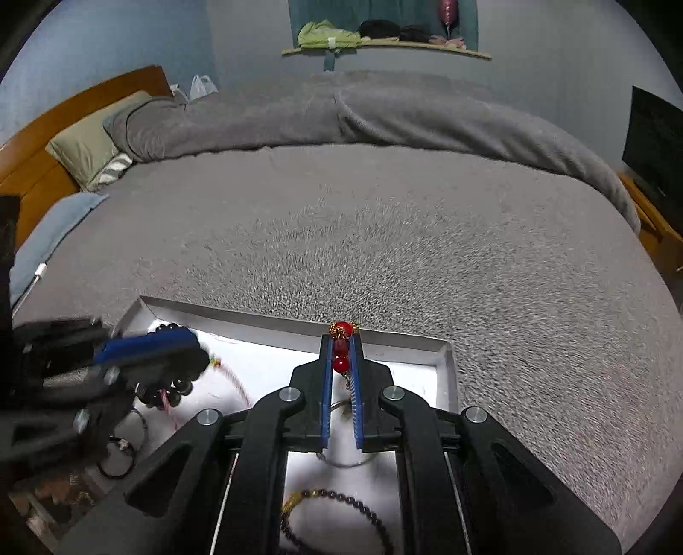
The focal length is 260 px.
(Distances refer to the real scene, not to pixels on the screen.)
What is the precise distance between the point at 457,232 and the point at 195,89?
220.6 cm

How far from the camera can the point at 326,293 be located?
0.789 ft

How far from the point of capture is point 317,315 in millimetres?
225

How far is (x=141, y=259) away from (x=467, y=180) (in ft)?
1.775

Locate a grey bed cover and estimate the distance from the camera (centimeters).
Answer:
(384, 238), 28.8 centimeters

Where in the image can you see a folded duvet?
[341,115]

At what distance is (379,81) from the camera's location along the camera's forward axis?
2.530 ft

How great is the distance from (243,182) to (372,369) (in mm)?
464

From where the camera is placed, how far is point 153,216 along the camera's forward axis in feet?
1.397

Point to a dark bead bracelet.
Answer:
(341, 505)

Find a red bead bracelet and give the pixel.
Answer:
[340,337]

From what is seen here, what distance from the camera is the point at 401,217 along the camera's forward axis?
315mm

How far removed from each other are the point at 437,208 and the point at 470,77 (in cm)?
198.0

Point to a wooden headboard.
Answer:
(64, 119)

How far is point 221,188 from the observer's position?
45.3cm

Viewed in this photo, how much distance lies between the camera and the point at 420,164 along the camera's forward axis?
16.87 inches

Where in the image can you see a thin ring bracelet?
(345, 460)

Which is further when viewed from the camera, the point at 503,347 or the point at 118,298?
the point at 118,298

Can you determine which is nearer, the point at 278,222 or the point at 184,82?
the point at 278,222

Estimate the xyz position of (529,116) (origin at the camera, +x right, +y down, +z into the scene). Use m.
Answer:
(0.471, -0.401, 0.420)

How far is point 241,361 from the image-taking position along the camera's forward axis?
0.643 ft

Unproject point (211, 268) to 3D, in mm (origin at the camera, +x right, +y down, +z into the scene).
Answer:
(-149, -13, 286)

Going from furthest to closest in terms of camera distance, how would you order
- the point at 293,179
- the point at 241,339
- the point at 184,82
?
1. the point at 184,82
2. the point at 293,179
3. the point at 241,339
